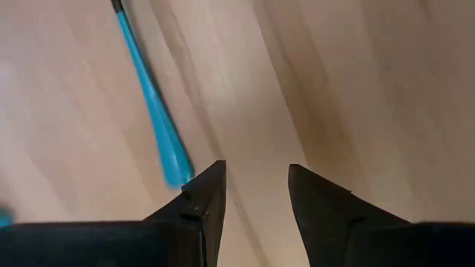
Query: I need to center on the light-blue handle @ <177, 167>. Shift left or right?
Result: That's left.
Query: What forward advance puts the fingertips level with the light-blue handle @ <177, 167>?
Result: Roughly 3 centimeters ahead of the tips.
